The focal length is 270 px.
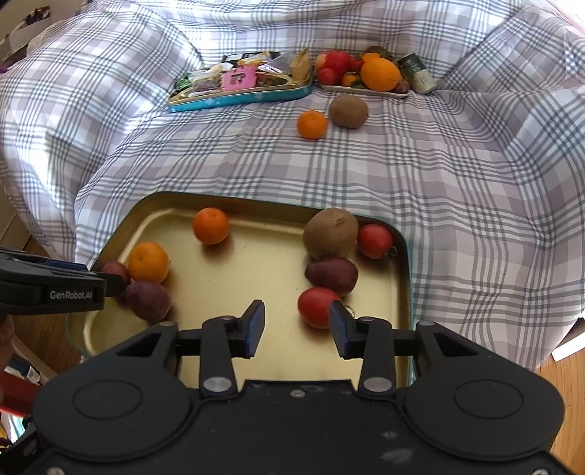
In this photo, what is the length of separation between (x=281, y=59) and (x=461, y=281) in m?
0.537

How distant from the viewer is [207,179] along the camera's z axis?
0.332 m

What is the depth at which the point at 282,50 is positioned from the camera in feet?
1.815

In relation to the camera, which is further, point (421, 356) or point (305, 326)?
point (305, 326)

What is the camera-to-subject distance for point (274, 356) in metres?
0.215

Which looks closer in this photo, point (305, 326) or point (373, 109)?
point (305, 326)

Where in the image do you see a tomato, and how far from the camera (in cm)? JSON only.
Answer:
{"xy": [317, 306], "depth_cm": 21.1}

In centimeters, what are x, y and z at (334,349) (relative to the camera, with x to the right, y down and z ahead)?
(2.9, 9.3, 21.7)

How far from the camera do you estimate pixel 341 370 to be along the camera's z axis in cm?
20.6

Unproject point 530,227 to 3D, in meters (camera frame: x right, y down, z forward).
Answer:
(0.288, -0.015, 0.250)

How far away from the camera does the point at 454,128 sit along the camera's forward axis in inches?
15.10

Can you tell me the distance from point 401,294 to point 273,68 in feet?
1.537

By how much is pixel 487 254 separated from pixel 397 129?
23.3 centimetres

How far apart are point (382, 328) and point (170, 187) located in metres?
0.325

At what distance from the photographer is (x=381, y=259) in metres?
0.265

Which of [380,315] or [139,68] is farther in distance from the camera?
[139,68]

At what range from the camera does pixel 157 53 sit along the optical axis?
46.7cm

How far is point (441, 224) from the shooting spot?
0.263 metres
